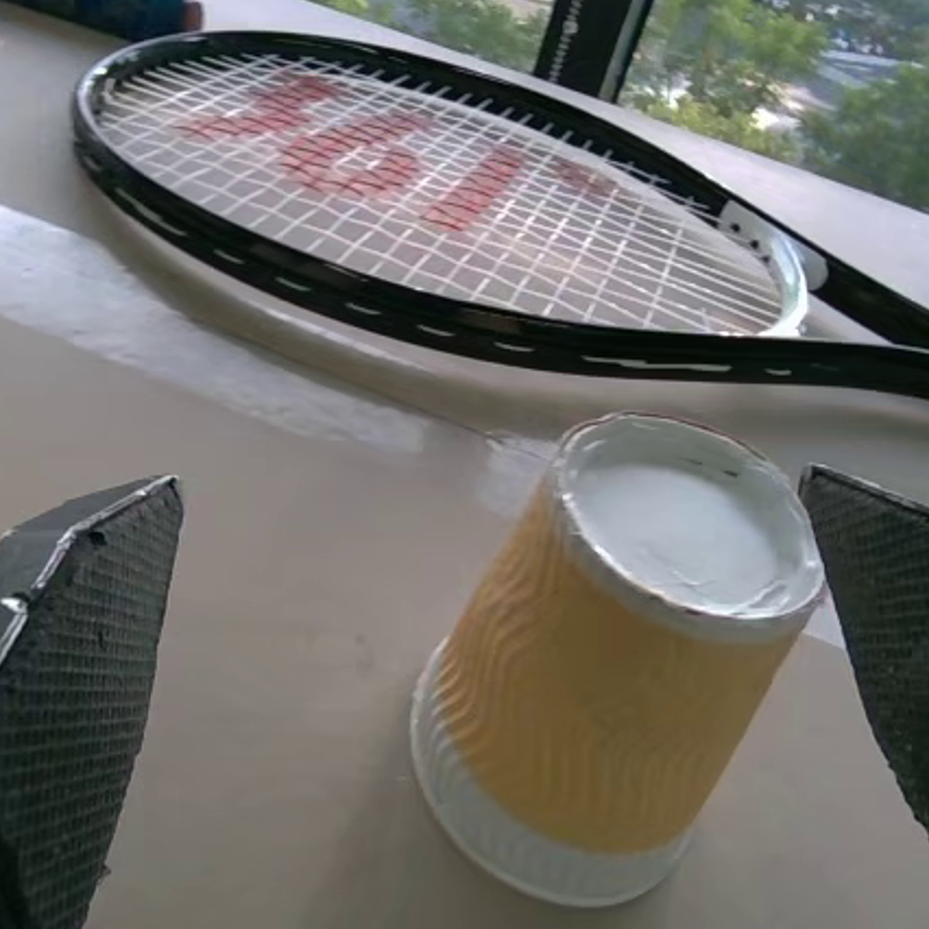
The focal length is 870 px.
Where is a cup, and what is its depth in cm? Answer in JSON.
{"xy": [618, 659], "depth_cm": 11.8}
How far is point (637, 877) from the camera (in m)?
0.14
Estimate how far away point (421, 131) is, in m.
0.36
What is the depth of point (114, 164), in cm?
26.5
